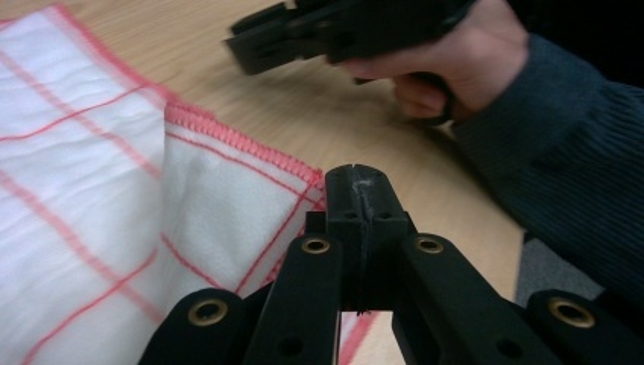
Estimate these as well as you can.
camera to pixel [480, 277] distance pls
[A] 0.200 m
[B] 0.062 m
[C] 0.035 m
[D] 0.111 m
B
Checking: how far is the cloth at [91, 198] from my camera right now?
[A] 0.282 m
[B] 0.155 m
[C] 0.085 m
B
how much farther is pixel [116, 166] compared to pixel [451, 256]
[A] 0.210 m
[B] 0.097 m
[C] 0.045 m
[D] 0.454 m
B
